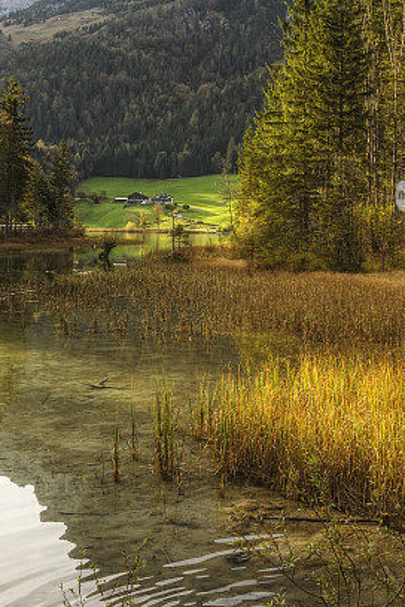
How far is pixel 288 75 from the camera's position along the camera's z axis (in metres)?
35.1

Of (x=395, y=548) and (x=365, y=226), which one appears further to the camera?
(x=365, y=226)

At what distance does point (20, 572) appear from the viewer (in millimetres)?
5530

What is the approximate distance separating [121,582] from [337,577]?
172cm

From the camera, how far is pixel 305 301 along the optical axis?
66.8 ft

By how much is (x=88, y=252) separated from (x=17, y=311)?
39.6 meters

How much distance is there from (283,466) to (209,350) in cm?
793

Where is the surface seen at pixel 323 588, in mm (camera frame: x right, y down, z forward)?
(934, 2109, 4978)

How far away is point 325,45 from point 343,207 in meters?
8.56

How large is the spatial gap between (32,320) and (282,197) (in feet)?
54.5

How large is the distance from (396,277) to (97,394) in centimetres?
1918

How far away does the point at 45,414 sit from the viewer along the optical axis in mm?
10271

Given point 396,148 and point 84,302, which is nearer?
point 84,302

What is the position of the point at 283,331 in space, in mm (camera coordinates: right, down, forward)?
(2347, 710, 17546)

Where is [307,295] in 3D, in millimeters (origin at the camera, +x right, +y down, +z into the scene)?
(3768, -367, 21584)

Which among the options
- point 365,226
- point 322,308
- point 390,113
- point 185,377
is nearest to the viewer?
point 185,377

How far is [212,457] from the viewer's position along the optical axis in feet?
26.9

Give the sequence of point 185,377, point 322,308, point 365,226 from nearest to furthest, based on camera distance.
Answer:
1. point 185,377
2. point 322,308
3. point 365,226

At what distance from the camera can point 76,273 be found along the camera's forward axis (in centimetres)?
3522

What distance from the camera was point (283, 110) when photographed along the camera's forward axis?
3433cm

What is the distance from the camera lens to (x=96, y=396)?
11.3 meters

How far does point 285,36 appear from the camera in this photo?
37.1 metres

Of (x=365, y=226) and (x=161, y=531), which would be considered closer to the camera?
(x=161, y=531)
